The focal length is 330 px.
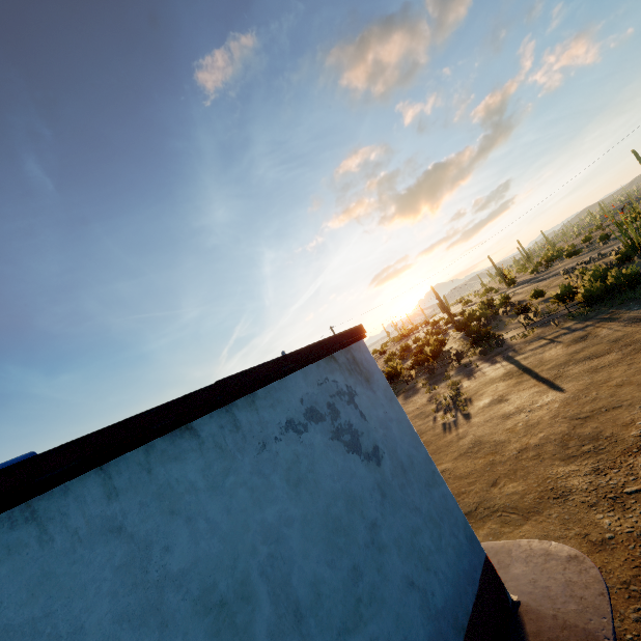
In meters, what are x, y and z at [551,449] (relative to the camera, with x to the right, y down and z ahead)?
(6.03, 3.42, 8.64)

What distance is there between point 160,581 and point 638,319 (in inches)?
782

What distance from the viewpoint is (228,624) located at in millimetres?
2653

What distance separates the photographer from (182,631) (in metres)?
2.45

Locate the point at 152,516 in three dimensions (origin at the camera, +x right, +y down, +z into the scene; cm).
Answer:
(-137, 161, 267)

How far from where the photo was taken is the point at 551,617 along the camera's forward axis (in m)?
4.69

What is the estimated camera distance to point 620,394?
31.2 ft

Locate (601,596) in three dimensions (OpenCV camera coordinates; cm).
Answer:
(394, 391, 461)

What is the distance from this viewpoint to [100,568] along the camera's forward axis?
2.32m

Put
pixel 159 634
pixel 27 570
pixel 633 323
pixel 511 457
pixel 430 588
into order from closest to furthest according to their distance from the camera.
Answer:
pixel 27 570 < pixel 159 634 < pixel 430 588 < pixel 511 457 < pixel 633 323

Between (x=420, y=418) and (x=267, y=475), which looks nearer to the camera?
(x=267, y=475)

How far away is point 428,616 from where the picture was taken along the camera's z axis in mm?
4002

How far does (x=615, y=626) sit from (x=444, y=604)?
2180mm

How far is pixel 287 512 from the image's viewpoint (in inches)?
136

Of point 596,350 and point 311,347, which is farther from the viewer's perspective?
point 596,350

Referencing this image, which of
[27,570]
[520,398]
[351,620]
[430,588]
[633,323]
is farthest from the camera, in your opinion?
[633,323]

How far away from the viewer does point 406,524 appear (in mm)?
4488

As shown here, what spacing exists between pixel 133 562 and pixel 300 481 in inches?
68.2

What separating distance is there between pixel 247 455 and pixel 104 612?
1529mm

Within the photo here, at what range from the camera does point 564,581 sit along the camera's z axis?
16.7 feet

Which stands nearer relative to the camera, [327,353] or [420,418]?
[327,353]

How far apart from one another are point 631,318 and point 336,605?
1891 centimetres

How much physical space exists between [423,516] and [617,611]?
2672 mm
